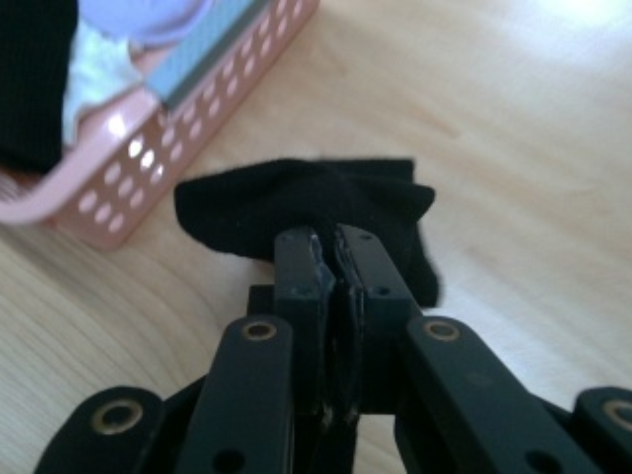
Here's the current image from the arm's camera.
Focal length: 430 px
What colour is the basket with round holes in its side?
Pink
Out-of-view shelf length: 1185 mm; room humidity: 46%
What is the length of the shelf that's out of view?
1185 mm
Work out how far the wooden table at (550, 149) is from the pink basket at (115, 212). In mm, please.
224
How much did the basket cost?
The photo can't show what the basket cost.
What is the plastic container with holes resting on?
It is resting on a light wooden surface.
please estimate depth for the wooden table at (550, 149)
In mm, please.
238
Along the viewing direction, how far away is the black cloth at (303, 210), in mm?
142
